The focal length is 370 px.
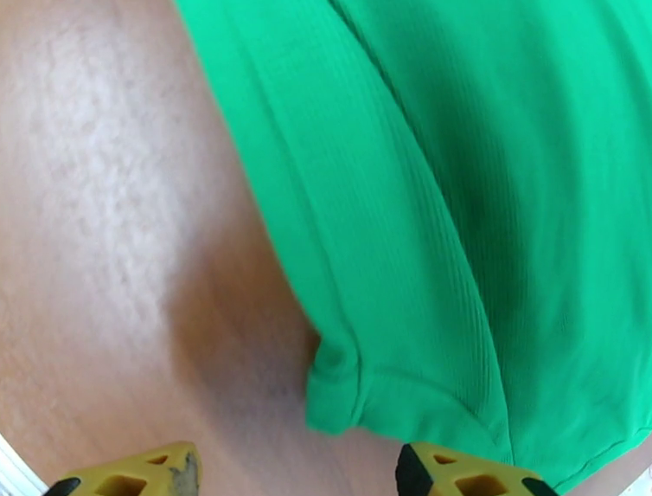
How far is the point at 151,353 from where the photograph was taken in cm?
10.1

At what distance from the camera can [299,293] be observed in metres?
0.101

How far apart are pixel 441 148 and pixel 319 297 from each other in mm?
54

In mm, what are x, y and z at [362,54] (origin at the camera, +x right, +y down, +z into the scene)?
(10, -49, 82)

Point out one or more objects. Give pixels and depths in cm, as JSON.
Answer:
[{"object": "green garment", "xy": [388, 242], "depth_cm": 9.8}]

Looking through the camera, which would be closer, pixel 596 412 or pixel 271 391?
pixel 271 391

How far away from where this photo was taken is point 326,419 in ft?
0.381

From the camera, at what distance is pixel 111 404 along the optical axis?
0.347ft

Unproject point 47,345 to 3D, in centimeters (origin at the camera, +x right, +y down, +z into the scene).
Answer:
(-9.8, 3.3, 9.5)

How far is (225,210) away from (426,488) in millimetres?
85

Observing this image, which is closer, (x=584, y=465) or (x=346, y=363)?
(x=346, y=363)

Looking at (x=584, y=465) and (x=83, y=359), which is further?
(x=584, y=465)

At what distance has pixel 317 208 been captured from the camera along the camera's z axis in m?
0.093

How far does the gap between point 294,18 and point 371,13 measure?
2.0cm

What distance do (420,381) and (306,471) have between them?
6.2cm

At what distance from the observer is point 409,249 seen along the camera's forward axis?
0.099 meters

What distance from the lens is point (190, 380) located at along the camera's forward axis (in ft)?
0.349

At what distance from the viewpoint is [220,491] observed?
128mm
